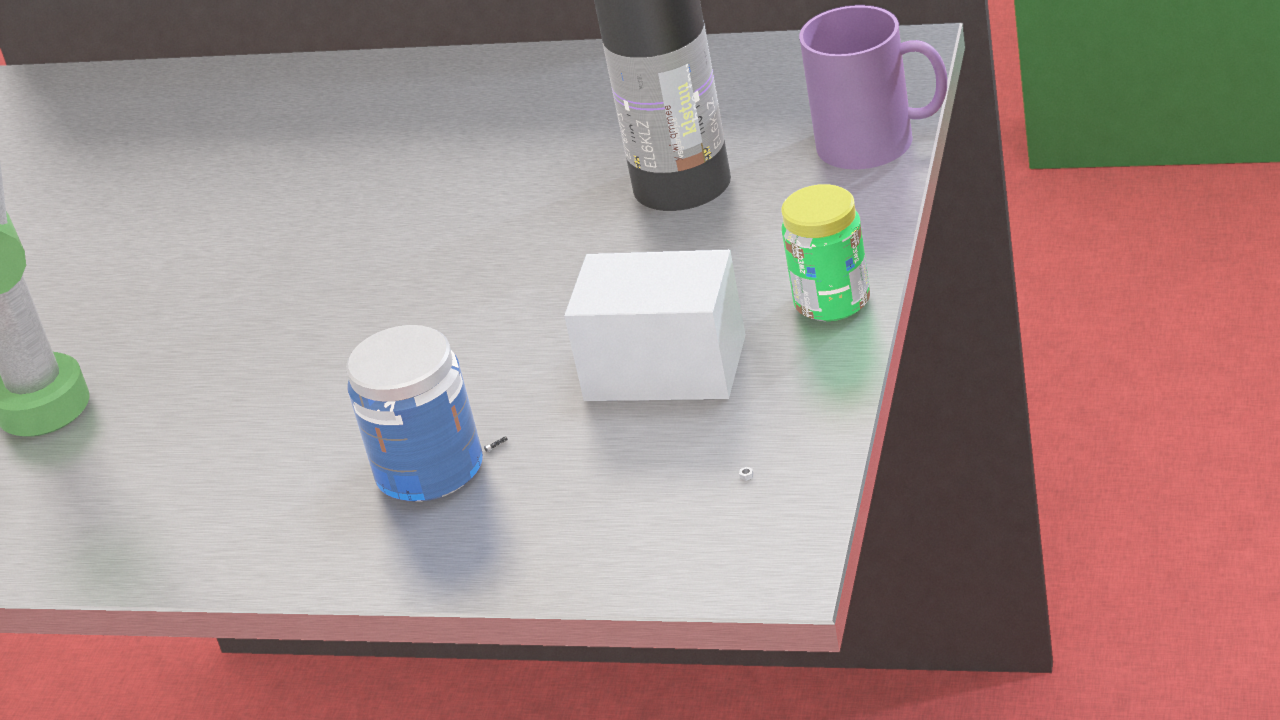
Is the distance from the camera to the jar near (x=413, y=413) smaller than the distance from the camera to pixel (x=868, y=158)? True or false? true
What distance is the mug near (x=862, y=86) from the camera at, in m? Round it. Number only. 2.1
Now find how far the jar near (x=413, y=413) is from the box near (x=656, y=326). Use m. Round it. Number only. 0.2
